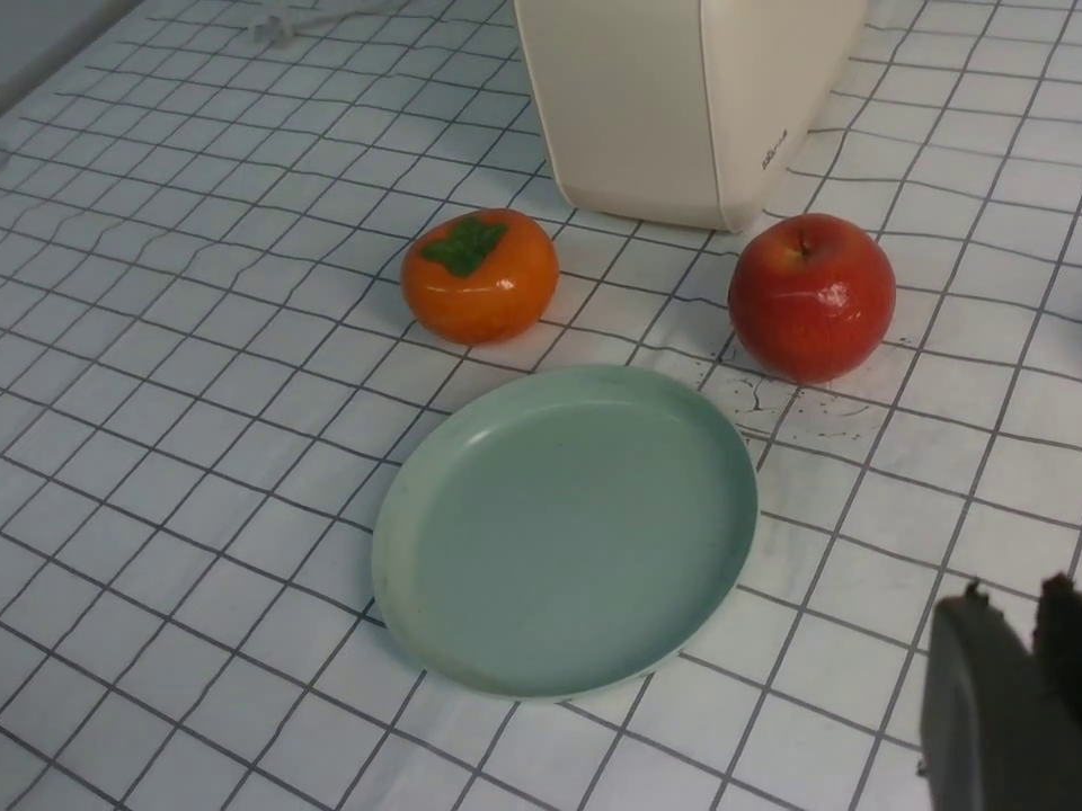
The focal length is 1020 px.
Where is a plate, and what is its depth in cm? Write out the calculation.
Pixel: (568, 528)
Edges: (374, 593), (754, 471)
Apparent size = sqrt((754 - 374)**2 + (593 - 471)**2) = 399 px
Actual size ~ 18.6 cm
Distance from the camera = focal length * actual size / apparent size = 1020 * 18.6 / 399 = 47.5 cm
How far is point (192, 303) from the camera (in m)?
0.686
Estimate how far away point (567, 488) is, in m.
0.507
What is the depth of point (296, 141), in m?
0.793
